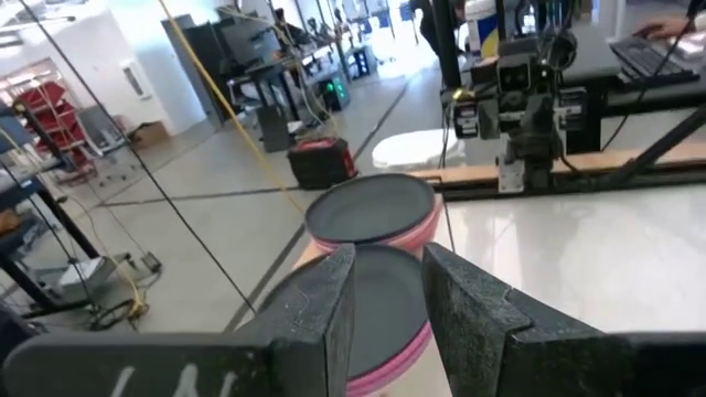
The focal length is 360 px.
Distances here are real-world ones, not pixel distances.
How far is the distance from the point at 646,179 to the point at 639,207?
8.4 cm

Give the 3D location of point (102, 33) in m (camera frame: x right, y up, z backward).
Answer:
(-3.680, 2.439, -5.115)

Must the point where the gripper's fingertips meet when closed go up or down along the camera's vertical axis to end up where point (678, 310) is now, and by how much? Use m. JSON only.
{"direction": "down", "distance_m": 0.125}

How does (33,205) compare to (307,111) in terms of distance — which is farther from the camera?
(307,111)

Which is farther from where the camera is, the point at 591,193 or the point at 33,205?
the point at 33,205

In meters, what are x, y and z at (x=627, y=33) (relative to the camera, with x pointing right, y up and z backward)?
(0.939, 0.583, -1.222)

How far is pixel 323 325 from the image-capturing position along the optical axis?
0.204 feet

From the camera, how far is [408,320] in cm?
35.5

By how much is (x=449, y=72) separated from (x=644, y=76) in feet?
1.60

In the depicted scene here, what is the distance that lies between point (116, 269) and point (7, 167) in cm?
94.9

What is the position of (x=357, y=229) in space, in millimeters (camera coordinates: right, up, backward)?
(3, -41, -520)

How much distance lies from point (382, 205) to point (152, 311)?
2143 mm

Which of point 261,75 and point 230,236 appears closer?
point 230,236

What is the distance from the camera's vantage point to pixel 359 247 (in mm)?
451

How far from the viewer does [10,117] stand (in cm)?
204.5

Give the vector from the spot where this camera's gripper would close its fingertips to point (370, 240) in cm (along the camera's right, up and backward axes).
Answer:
(0.8, -3.1, -34.6)

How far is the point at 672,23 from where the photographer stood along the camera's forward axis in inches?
45.50

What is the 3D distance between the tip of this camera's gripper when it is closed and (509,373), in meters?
0.06

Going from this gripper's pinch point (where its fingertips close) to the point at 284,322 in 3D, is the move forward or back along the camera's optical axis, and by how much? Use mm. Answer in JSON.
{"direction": "back", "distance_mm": 48}

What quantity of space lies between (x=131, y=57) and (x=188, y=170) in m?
2.38

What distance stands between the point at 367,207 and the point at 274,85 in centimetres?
390.4

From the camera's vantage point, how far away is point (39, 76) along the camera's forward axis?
509.3cm

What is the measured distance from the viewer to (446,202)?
834mm

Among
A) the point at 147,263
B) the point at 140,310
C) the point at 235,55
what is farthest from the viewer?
the point at 235,55

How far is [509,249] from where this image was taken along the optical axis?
0.65 m

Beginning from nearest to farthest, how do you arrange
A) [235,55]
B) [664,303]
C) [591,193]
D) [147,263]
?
[664,303] → [591,193] → [147,263] → [235,55]

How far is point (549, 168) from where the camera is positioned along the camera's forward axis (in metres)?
0.74
